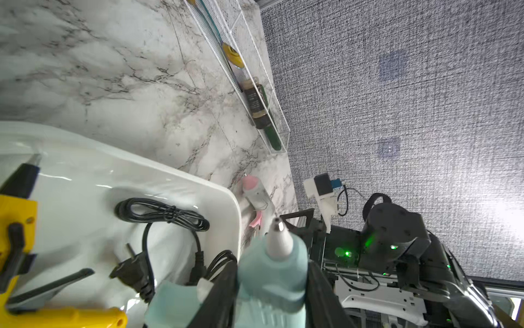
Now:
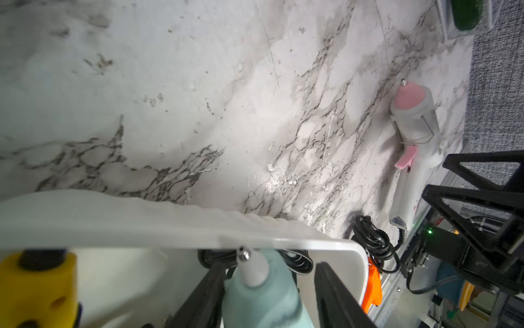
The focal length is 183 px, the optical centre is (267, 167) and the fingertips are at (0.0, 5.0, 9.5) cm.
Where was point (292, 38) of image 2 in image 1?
[171, 148]
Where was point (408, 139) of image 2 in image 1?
[256, 208]
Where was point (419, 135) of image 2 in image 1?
[261, 205]
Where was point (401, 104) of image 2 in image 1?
[247, 186]
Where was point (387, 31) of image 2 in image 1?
[233, 147]
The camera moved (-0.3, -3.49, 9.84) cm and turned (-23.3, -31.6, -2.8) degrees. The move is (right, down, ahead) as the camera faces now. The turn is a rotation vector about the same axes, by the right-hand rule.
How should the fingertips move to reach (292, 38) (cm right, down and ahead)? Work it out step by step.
Same point in image 1: (171, 148)
Lens distortion: small, but non-square pixels can throw off triangulation
Estimated depth ≈ 13.7 cm
Right of the camera ≈ 1.9 cm
Down from the camera ≈ -9.0 cm
Offset = (right, down, depth) - fingertips = (1.9, -9.0, 13.7) - (0.0, 5.0, 9.5) = (1.9, -14.0, 4.2) cm
Would the fingertips close on that exact spot? no
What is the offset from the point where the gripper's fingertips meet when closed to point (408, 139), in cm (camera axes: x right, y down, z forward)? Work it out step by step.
Same point in image 1: (256, 208)
Lens distortion: small
Without the rotation = (256, 208) rotated by (23.3, 31.6, 2.8) degrees = (366, 133)
Shift in x = 366 - 408 = -42 px
Pixels from centre = 366 - 267 = 99 px
Depth = (focal length × move right - pixels from centre × move ahead) / shift = (183 × (-0.3) - 99 × 9.84) / (-42) = (-54.9 - 974.16) / (-42) = -1029.06 / (-42) = 24.5 cm
Right of the camera ≈ 18.8 cm
Down from the camera ≈ -3.5 cm
Offset = (right, down, depth) - fingertips = (18.8, -3.5, 24.5) - (0.0, 5.0, 9.5) = (18.8, -8.5, 15.0) cm
Would the fingertips close on that exact spot? no
